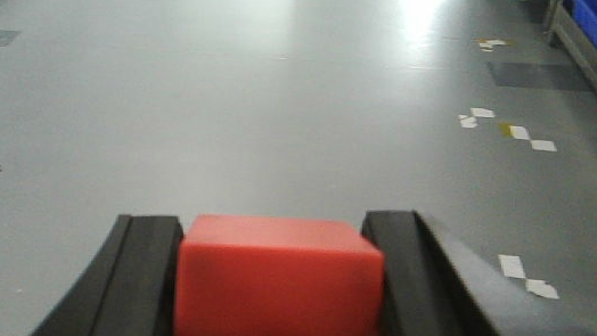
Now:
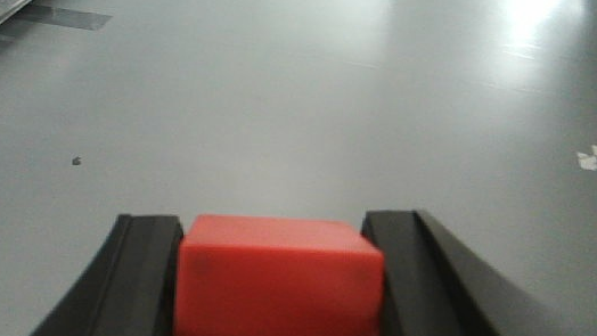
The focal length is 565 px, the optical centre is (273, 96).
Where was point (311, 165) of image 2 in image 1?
[230, 150]
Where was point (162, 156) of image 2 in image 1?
[84, 157]
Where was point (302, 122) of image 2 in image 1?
[219, 113]
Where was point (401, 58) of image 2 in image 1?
[306, 49]
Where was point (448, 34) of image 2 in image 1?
[346, 25]
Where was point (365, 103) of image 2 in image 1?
[276, 91]
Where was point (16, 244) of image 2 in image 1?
out of view
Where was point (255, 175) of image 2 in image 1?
[178, 165]
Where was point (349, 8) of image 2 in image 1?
[255, 8]
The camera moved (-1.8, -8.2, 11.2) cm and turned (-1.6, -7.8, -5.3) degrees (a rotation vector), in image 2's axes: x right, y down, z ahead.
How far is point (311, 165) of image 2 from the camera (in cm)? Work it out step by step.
Match in image 1: (230, 150)
Lens distortion: small
Without the rotation = (230, 150) rotated by (1.6, 7.8, 5.3) degrees = (303, 133)
Disparity in y = 133 - 165 = -32 px
Pixels from centre = 133 - 96 = 37 px
Depth = (focal length × move down - pixels from centre × move ahead) / disparity = (565 × (-8.2) - 37 × 11.2) / (-32) = (-4633 - 414.4) / (-32) = -5047.4 / (-32) = 157.7 cm
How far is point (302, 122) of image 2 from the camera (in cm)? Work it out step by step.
Match in image 1: (219, 113)
Lens distortion: small
Without the rotation = (219, 113) rotated by (1.6, 7.8, 5.3) degrees = (295, 96)
Disparity in y = 96 - 122 = -26 px
Pixels from centre = 96 - 96 = 0 px
Depth = (focal length × move down - pixels from centre × move ahead) / disparity = (565 × (-8.2) - 0 × 11.2) / (-26) = (-4633 - 0) / (-26) = -4633 / (-26) = 178.2 cm
